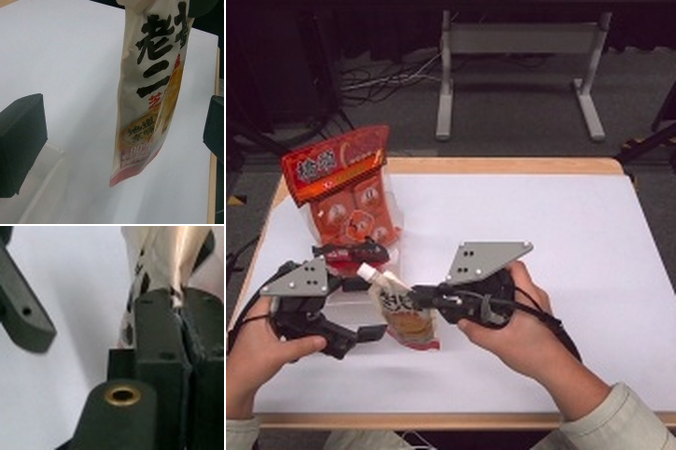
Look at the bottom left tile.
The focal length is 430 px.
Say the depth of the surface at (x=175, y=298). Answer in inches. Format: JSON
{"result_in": 4.1}
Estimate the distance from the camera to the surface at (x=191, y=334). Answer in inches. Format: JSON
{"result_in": 3.5}
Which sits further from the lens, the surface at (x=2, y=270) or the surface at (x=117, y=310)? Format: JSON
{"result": "surface at (x=117, y=310)"}
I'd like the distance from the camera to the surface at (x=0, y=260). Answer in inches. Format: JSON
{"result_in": 5.8}
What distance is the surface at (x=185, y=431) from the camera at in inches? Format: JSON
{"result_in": 3.2}
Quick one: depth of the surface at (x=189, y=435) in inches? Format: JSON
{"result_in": 3.3}
